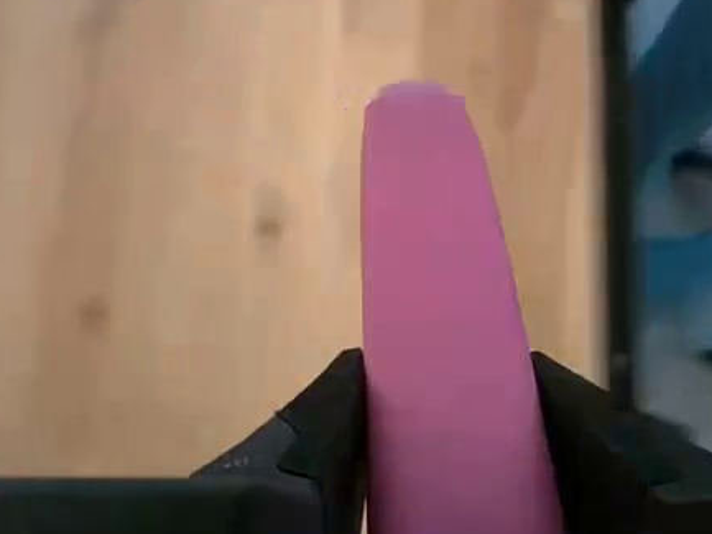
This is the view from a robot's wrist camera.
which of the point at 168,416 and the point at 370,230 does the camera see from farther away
The point at 168,416
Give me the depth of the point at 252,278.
30.7 centimeters
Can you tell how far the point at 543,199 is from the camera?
28.4 centimeters
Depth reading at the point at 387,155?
11.6 centimeters
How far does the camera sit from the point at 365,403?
8.7 centimeters
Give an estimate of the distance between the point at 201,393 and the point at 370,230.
23.1 centimeters
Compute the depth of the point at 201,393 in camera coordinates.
30.3 centimeters
